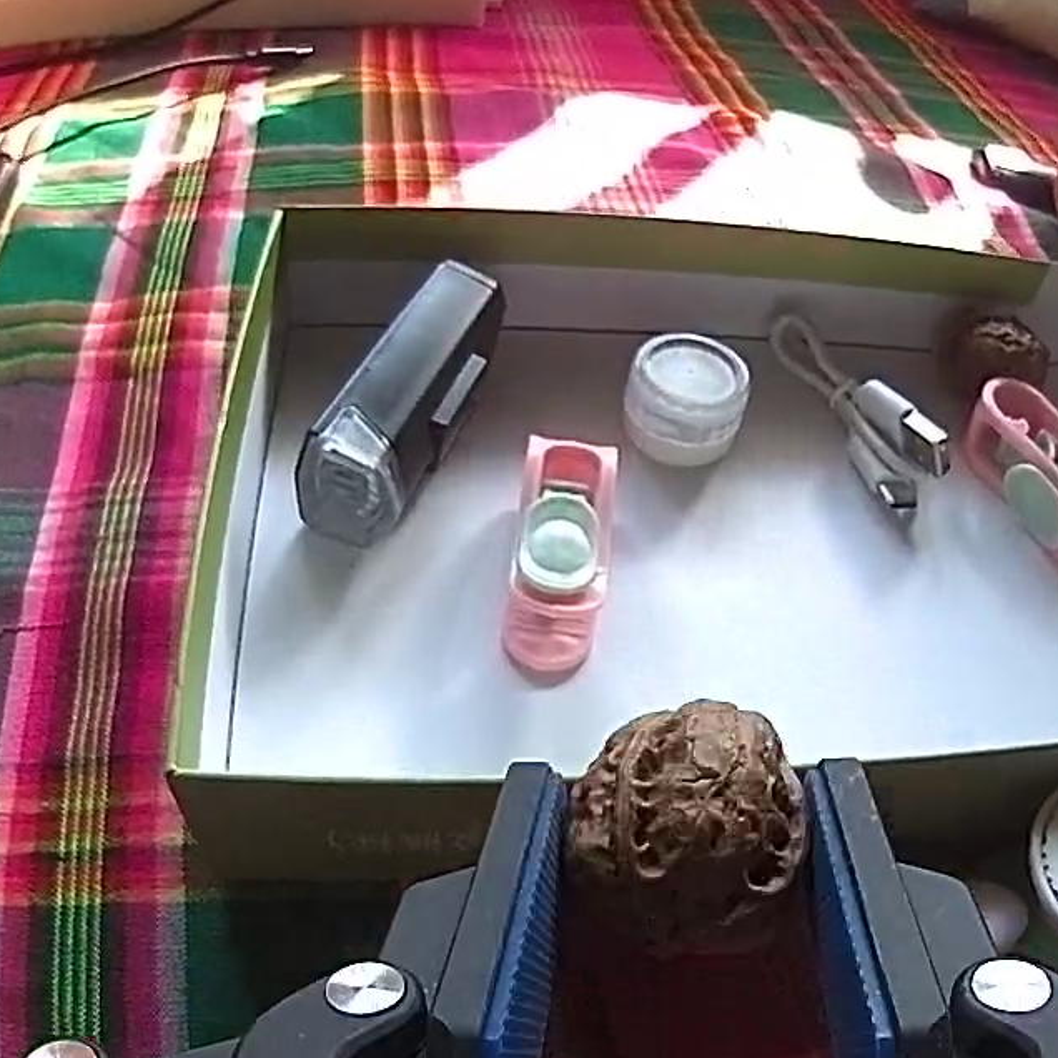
1. Measure the width of the brown wrinkled walnut-like nut at pixel (686, 814) from the image. Answer in inches. No need to be exact. Write numbers in words.
one inch
